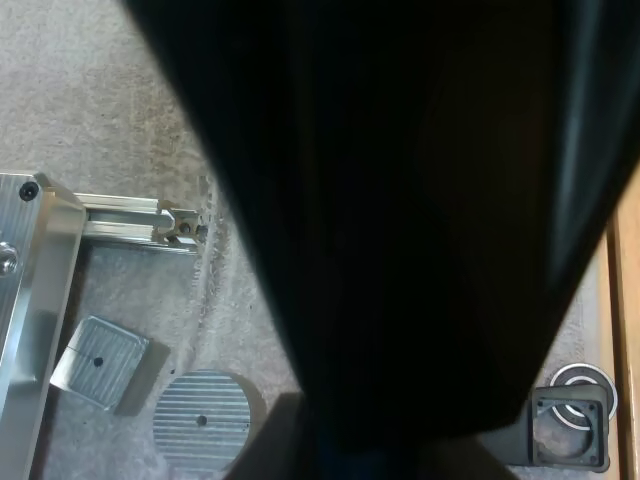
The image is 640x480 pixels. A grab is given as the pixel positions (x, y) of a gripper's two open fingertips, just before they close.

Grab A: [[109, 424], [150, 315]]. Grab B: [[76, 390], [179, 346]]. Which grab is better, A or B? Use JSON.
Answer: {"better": "A", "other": "blocked"}

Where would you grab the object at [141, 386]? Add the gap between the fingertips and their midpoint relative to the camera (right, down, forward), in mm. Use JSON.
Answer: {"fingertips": [[97, 420], [157, 319]], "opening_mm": 60, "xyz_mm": [-110, 63, 328]}

